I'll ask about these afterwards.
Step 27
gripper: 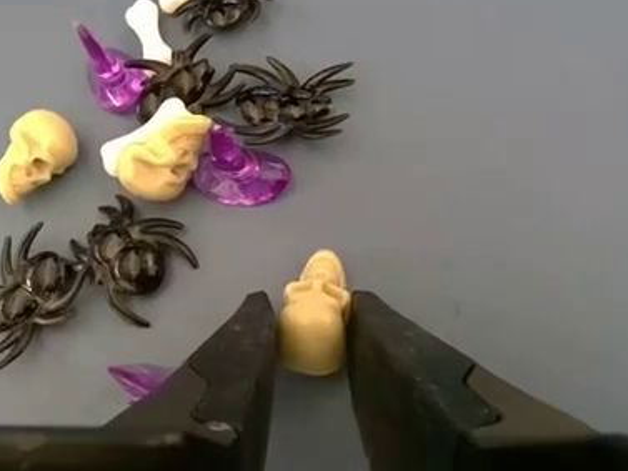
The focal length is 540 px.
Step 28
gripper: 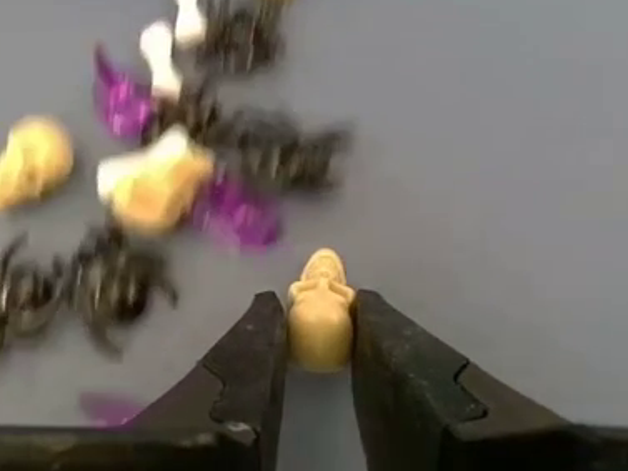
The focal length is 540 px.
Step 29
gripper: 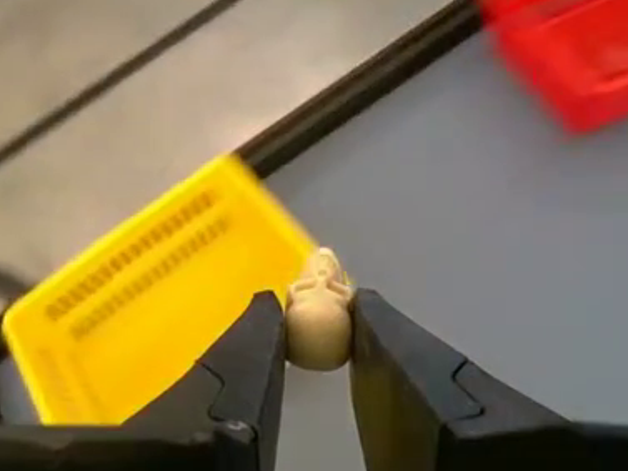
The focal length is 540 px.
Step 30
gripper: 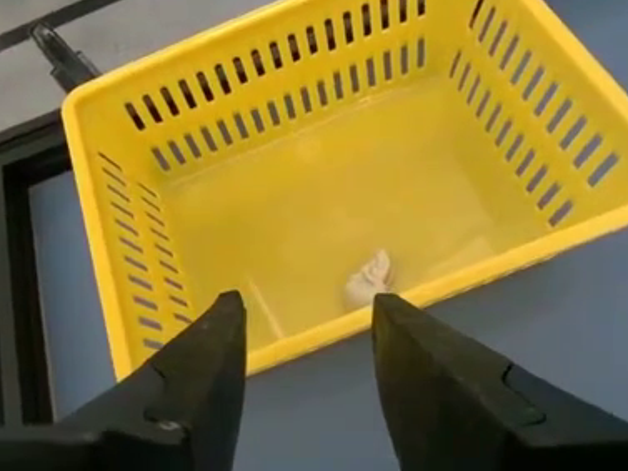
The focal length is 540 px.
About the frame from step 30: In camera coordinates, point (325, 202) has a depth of 22 cm.
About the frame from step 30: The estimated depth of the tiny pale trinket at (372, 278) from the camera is 20 cm.
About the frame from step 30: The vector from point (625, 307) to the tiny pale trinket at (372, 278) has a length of 8 cm.
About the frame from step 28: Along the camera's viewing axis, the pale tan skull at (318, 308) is 10 cm out.
